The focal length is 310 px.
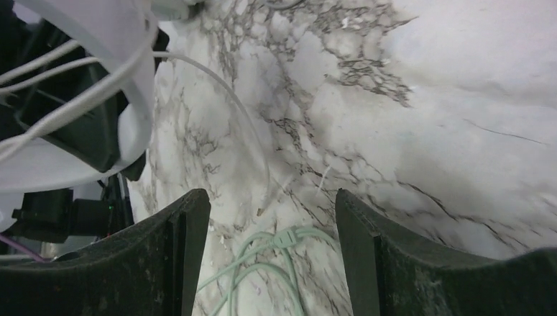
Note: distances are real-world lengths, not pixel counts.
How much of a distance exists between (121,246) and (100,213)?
1.730ft

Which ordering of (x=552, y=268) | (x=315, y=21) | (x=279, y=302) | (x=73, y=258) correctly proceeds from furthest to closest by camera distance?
(x=315, y=21), (x=279, y=302), (x=73, y=258), (x=552, y=268)

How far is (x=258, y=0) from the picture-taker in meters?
0.34

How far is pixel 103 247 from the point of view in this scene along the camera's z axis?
0.265ft

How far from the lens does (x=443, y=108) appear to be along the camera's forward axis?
172mm

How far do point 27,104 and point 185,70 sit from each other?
28.2 centimetres

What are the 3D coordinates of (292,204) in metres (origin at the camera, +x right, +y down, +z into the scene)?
(0.011, 0.036, 0.244)

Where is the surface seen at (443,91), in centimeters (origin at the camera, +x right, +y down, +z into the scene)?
(9.3, -3.8, 17.3)

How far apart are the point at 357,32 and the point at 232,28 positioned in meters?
0.19

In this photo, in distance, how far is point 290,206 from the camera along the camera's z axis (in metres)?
0.25

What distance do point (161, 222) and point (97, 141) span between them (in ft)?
0.31

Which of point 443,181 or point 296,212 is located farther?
point 296,212

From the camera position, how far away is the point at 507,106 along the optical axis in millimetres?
149

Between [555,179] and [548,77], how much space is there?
0.154 feet

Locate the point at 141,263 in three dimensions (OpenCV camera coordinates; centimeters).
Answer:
(-3.5, 2.7, 7.9)

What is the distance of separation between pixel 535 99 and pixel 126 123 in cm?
20.0

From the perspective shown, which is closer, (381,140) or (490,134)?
(490,134)

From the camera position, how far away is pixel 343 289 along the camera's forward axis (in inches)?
7.76

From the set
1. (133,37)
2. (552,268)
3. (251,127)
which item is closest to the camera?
(552,268)

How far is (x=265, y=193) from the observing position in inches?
10.64

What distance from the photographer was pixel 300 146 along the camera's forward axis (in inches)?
9.82

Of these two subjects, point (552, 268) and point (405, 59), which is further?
point (405, 59)

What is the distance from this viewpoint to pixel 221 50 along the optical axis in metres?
0.38
